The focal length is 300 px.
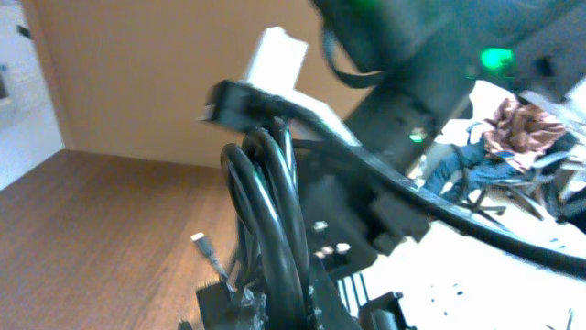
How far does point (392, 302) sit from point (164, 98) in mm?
713

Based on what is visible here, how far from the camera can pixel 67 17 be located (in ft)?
2.242

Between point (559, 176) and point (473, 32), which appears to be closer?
point (473, 32)

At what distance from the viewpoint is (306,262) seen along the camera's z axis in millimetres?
83

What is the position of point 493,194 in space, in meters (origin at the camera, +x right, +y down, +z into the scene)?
(1.691, 0.247, 2.499)

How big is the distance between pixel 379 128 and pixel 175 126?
75.0 centimetres

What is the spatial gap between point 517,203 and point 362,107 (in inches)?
116.32

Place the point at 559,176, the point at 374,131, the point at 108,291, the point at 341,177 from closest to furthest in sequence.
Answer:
the point at 341,177, the point at 374,131, the point at 108,291, the point at 559,176

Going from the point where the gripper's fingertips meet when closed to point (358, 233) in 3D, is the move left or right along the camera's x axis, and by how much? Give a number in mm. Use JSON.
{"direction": "right", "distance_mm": 37}

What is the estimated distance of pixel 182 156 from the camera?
86.4 cm

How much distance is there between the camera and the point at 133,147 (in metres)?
0.850

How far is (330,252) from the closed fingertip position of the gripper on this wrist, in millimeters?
79

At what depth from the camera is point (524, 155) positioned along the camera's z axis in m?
1.884

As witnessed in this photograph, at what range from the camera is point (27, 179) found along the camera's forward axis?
70.6cm

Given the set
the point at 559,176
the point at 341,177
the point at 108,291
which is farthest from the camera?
the point at 559,176

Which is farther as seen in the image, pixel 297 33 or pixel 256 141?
pixel 297 33

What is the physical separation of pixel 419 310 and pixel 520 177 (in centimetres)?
203.5

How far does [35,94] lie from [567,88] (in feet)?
3.168

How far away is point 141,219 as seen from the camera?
2.125ft

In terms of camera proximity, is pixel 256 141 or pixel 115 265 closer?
pixel 256 141

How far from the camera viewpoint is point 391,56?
0.584ft

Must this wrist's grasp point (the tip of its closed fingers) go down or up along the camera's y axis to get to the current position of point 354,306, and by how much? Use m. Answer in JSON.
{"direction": "down", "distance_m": 0.219}

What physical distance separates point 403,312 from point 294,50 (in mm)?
323

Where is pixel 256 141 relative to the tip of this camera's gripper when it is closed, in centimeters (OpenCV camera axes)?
(-1.1, -4.1, 0.1)

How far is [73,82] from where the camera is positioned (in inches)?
30.01

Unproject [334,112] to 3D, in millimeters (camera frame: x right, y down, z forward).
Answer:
(109, -141, 790)

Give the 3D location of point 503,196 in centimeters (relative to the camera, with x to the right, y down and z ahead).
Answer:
(178.1, 26.3, 250.4)
